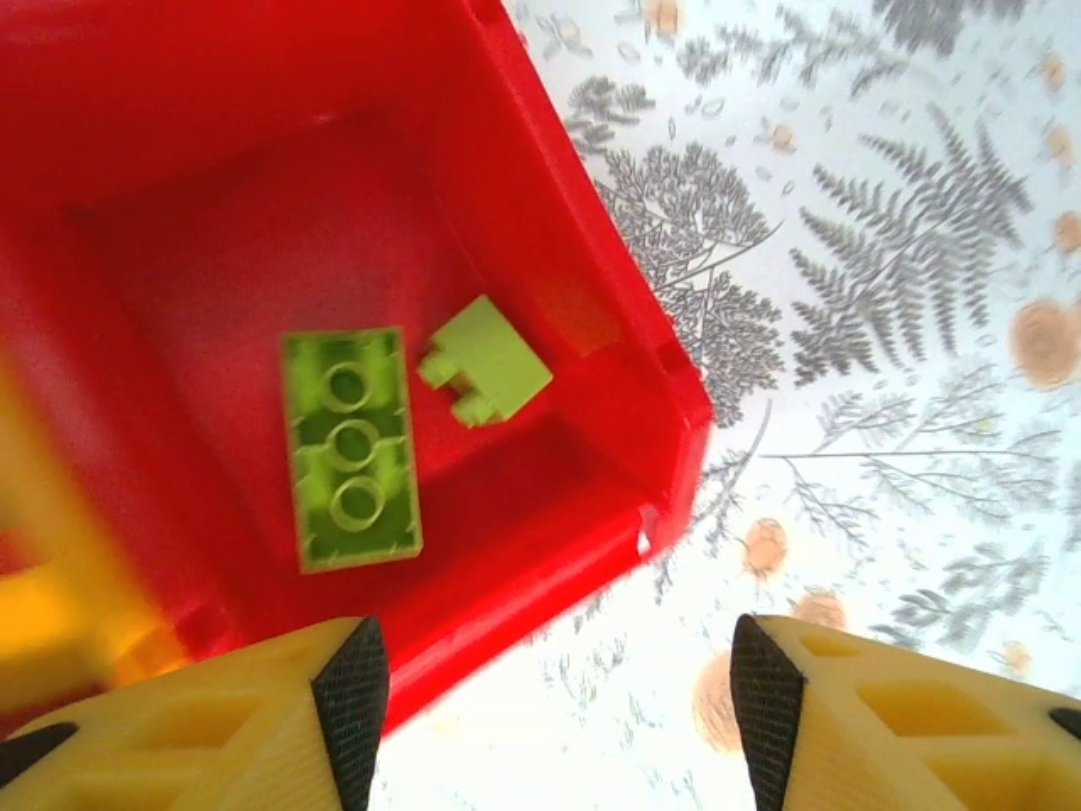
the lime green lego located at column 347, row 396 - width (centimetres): 3.2
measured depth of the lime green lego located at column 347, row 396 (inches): 7.2
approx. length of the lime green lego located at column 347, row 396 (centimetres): 6.4
